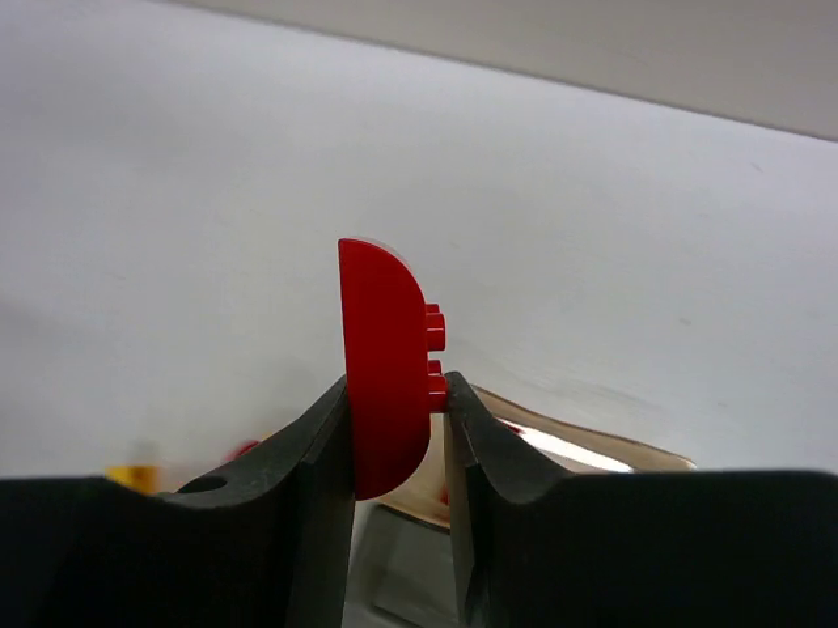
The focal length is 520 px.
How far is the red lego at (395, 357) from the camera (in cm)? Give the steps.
True span ≈ 5.7 cm
Edge pixels: (388, 251), (404, 482)
Apparent span = sqrt((404 - 388)^2 + (482 - 251)^2) = 232 px
Distance from the camera = focal length * true span / apparent span = 520 * 5.7 / 232 = 12.8 cm
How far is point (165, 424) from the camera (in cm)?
38.8
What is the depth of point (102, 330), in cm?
41.8
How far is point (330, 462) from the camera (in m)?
0.095
